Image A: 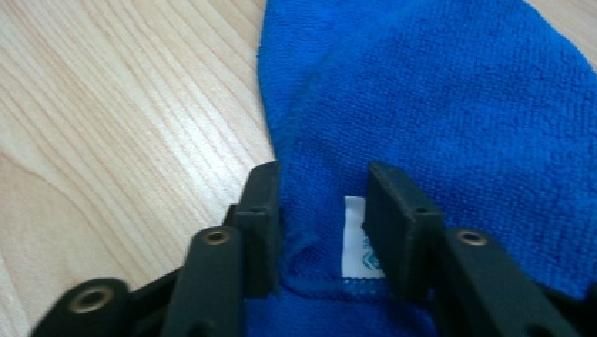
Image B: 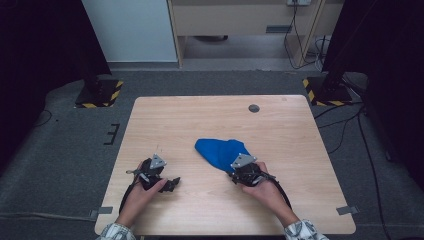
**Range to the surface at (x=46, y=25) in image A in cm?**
13.9 cm

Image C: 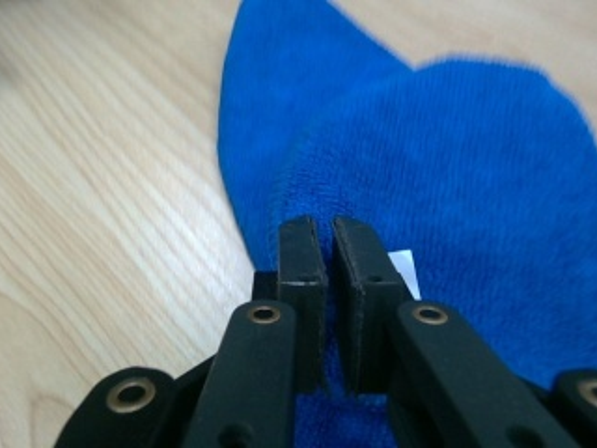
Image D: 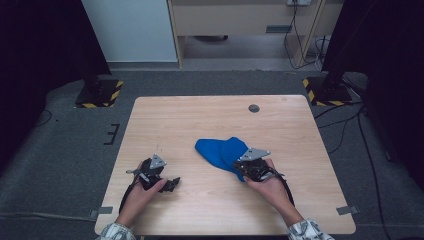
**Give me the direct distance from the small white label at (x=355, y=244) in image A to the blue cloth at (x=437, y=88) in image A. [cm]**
7.3 cm

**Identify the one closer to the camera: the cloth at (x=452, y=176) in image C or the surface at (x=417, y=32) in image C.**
the cloth at (x=452, y=176) in image C

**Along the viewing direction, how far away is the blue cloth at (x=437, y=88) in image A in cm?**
12.5 cm

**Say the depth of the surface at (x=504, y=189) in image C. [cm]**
17.0 cm

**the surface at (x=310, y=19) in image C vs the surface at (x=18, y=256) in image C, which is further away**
the surface at (x=310, y=19) in image C

